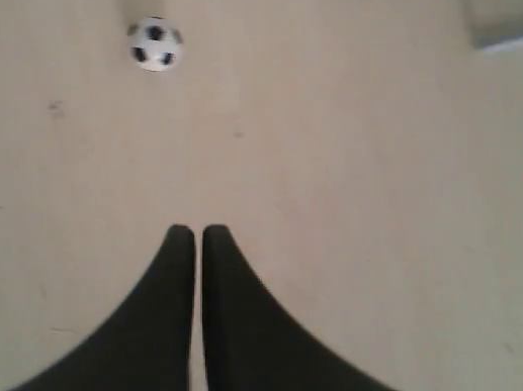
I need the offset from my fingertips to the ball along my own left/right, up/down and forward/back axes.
left: 2.9 centimetres, up: 1.5 centimetres and forward: 20.9 centimetres
